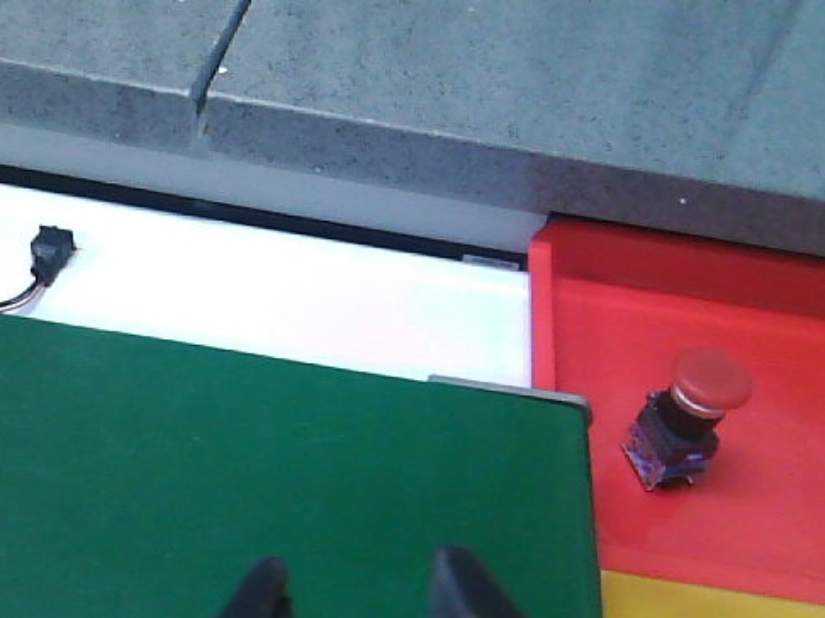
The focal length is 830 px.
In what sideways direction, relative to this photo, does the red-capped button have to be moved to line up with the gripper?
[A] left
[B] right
A
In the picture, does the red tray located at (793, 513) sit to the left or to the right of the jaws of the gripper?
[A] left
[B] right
B
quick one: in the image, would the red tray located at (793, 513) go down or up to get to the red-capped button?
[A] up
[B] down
A
